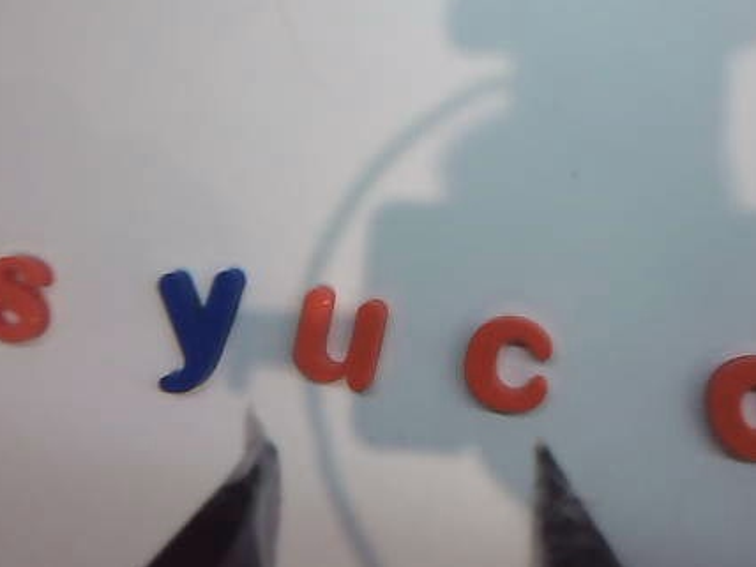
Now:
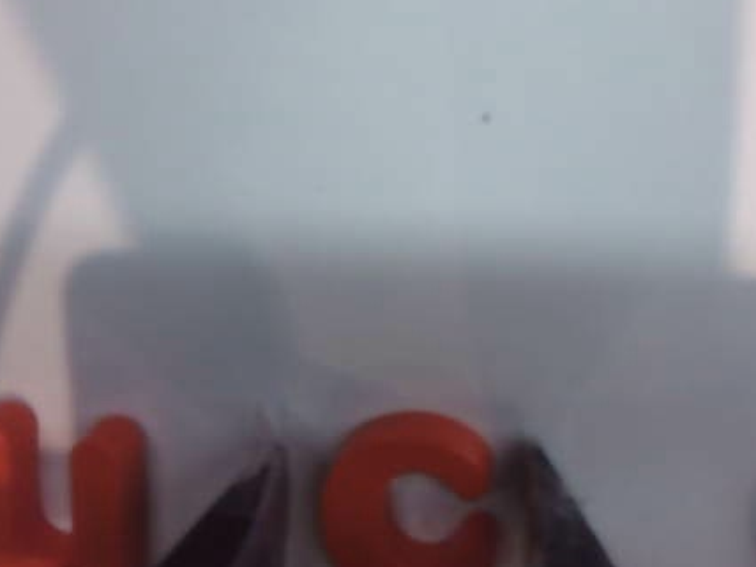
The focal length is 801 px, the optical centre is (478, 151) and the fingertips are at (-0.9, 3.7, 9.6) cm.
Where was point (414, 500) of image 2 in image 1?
[509, 362]
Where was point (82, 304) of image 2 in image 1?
[379, 232]
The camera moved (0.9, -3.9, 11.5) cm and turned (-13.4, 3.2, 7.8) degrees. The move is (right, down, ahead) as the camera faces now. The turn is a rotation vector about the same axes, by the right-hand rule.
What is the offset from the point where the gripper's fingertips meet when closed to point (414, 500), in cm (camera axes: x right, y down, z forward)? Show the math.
In image 1: (509, 362)
Lens distortion: small
With the camera's turn undone = (509, 362) rotated by (13.4, -3.2, -7.8) degrees = (479, 167)
Parallax in y = 167 - 500 = -333 px
Pixels from centre = 167 - 151 = 16 px
Depth = (focal length * move down - pixels from centre * move ahead) / parallax = (801 * (-3.9) - 16 * 11.5) / (-333) = (-3123.9 - 184) / (-333) = -3307.9 / (-333) = 9.9 cm
Right of the camera = (x - centre x) * depth / focal length = (414 - 478) * 9.9 / 801 = -0.8 cm
Down from the camera = (y - centre y) * depth / focal length = (500 - 151) * 9.9 / 801 = 4.3 cm
Offset = (right, down, depth) - fingertips = (-0.8, 4.3, 9.9) - (-0.9, 3.7, 9.6) = (0.1, 0.6, 0.3) cm
If I closed now, would that point be between the fingertips? yes
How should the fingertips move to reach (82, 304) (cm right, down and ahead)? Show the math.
In image 1: (379, 232)
Lens distortion: small
With the camera's turn undone = (379, 232) rotated by (13.4, -3.2, -7.8) degrees = (332, 60)
Parallax in x = 332 - 82 = 250 px
Pixels from centre = 332 - 478 = -146 px
Depth = (focal length * move right - pixels from centre * move ahead) / parallax = (801 * 0.9 - (-146) * 11.5) / 250 = (720.9 - (-1679)) / 250 = 2399.9 / 250 = 9.6 cm
Right of the camera = (x - centre x) * depth / focal length = (82 - 478) * 9.6 / 801 = -4.7 cm
Down from the camera = (y - centre y) * depth / focal length = (304 - 151) * 9.6 / 801 = 1.8 cm
Offset = (right, down, depth) - fingertips = (-4.7, 1.8, 9.6) - (-0.9, 3.7, 9.6) = (-3.8, -1.9, 0.0) cm
If I closed now, would that point be between the fingertips? maybe
